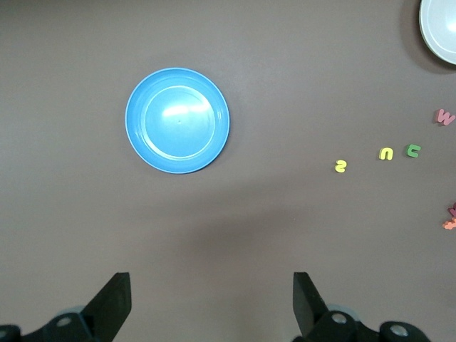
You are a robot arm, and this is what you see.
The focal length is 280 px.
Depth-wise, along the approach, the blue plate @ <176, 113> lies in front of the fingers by 38 cm.
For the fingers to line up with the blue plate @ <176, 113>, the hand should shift 9 cm left.
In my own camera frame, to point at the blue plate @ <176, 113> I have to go up.
